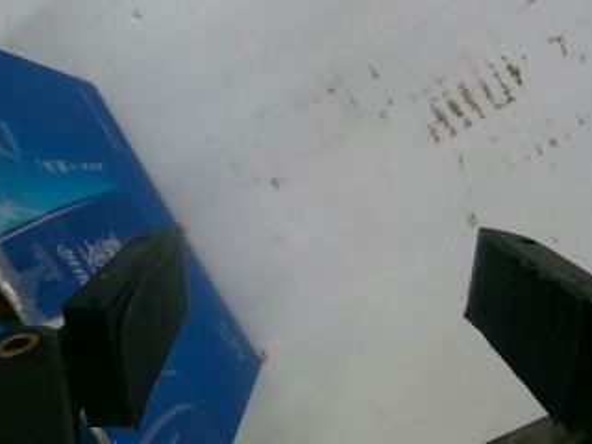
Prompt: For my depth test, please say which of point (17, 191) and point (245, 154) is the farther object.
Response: point (245, 154)

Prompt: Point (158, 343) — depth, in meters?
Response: 0.083 metres

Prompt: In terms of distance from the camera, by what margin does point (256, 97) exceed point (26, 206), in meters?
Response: 0.123 metres

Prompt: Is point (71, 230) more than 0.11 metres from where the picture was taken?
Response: yep

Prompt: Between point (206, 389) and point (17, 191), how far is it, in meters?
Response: 0.137 metres

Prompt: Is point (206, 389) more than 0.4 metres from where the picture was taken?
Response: nope

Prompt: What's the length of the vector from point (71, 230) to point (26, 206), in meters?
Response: 0.023 metres

